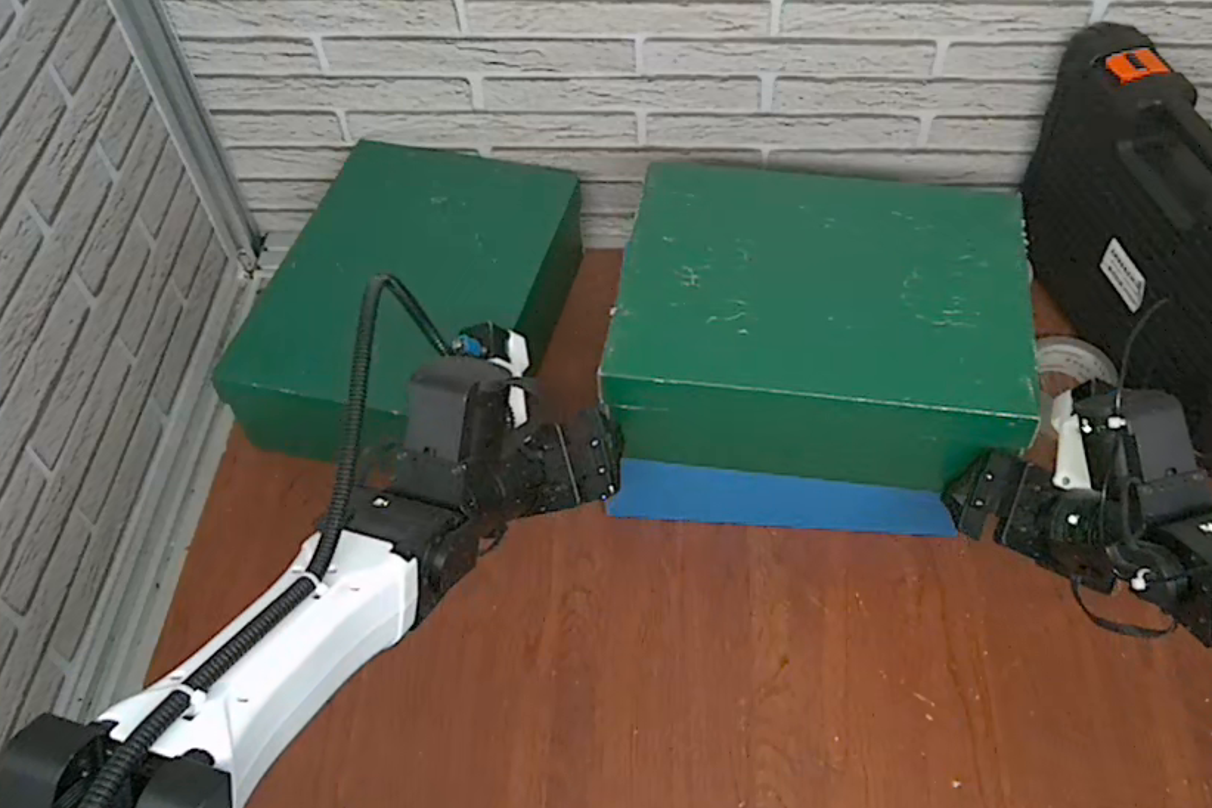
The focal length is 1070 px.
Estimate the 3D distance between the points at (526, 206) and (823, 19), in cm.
35.4
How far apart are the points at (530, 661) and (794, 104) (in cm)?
61.8
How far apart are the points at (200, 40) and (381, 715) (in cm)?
68.5
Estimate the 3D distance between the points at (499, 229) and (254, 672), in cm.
65.5
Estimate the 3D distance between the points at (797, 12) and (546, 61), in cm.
25.9
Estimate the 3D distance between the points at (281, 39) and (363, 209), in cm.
18.3
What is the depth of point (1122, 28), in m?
1.04
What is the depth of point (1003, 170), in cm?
121.7
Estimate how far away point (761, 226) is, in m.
0.92
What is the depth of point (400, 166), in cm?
115.4
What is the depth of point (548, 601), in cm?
95.4
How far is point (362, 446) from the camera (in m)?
0.61
